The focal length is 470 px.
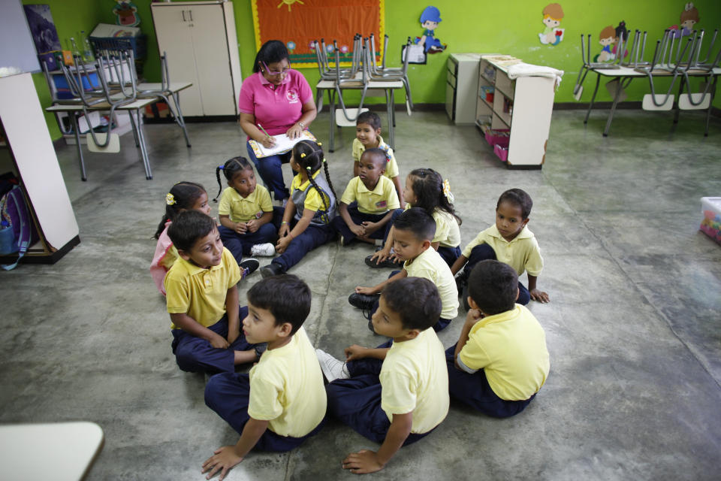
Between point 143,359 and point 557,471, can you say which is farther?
point 143,359

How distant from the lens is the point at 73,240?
299 cm

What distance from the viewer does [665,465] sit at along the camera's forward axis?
1.47m

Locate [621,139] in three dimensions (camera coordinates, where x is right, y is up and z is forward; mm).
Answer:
(2782, 1077, 4996)

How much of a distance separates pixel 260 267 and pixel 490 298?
158cm

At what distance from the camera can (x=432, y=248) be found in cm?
203

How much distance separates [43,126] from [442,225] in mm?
2379

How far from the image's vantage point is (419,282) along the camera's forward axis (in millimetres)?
1371

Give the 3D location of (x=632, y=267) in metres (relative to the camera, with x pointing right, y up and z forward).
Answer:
(1.53, -0.15, 2.63)

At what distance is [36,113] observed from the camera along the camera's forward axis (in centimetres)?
269

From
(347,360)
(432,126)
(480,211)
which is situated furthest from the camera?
(432,126)

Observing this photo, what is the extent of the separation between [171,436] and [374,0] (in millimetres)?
5644

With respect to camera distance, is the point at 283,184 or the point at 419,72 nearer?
the point at 283,184

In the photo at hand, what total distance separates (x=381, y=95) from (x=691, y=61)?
130 inches

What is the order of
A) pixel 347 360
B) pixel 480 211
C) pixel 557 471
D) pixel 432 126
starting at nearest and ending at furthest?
pixel 557 471 < pixel 347 360 < pixel 480 211 < pixel 432 126

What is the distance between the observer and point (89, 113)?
197 inches

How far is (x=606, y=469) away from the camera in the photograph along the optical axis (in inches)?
57.9

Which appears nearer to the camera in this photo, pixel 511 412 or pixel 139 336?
pixel 511 412

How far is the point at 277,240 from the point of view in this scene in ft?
9.68

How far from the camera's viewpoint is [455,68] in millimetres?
5602

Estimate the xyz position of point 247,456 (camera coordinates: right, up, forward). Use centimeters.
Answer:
(-37, -71, 154)

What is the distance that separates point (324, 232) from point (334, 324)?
2.79 feet

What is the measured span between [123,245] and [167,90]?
6.81 ft
